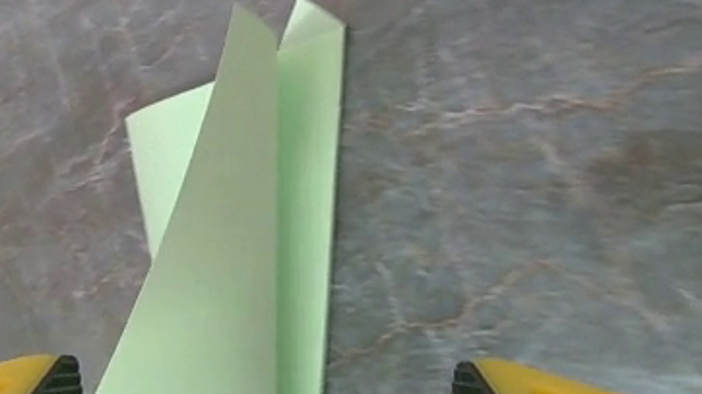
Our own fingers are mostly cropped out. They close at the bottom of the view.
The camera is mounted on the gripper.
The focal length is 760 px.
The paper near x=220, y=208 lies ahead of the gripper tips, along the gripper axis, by 2.4 in.
